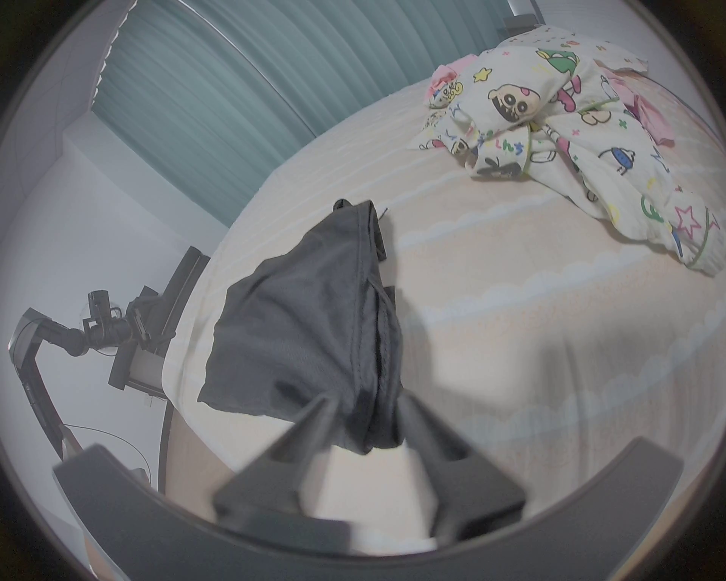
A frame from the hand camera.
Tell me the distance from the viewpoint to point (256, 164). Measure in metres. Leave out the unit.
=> 1.466
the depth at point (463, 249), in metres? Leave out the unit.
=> 0.144
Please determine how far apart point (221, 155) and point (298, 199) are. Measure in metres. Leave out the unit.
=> 1.810
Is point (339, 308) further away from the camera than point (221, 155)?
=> no
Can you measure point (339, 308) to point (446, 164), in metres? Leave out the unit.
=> 0.216
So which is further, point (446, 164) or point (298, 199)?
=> point (298, 199)
